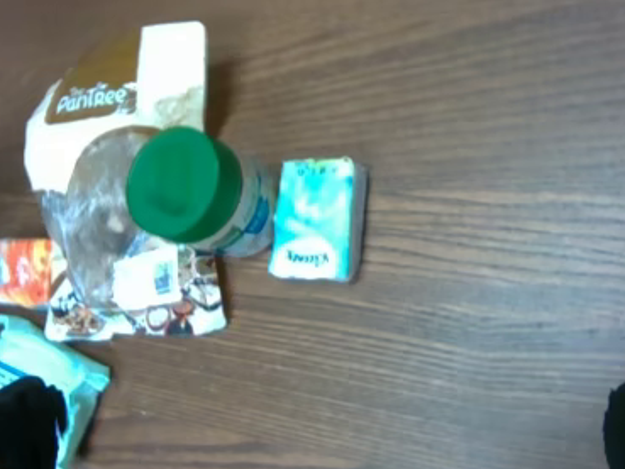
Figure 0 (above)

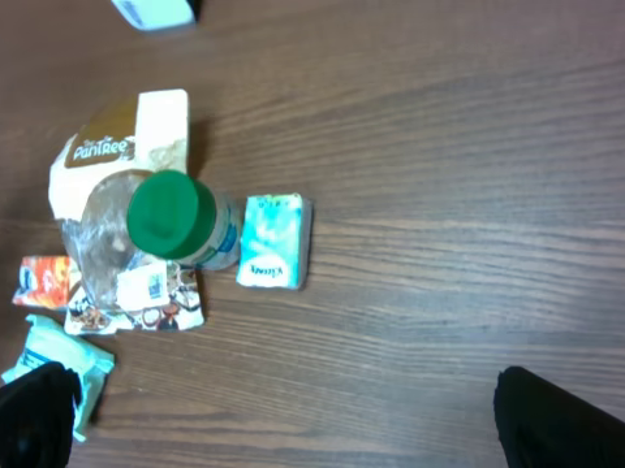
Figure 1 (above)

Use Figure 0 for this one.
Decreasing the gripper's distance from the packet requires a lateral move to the left.
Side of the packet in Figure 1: left.
